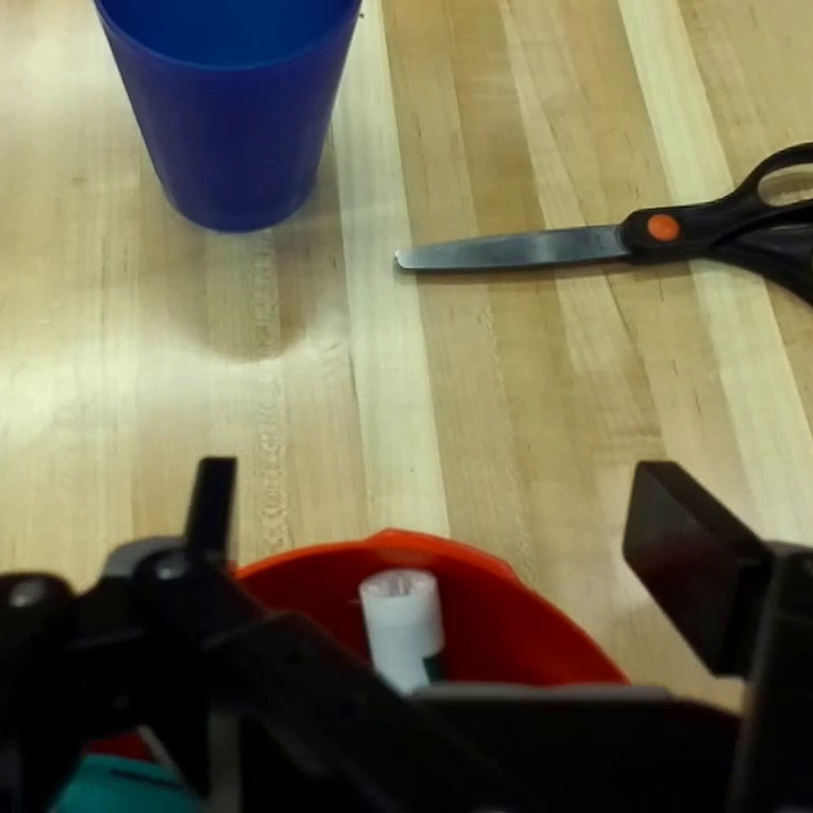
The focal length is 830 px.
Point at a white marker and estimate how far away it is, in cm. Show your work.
Position in the image: (399, 591)
Endpoints: (367, 636), (442, 624)
Span in pixels = √((442 − 367)² + (636 − 624)²) = 76 px
Actual span ≈ 1.8 cm
Distance from the camera = focal length × actual span ÷ span in pixels = 830 × 1.8 ÷ 76 = 19.7 cm
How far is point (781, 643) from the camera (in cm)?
9.5
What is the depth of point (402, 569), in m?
0.203
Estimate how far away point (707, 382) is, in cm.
30.4
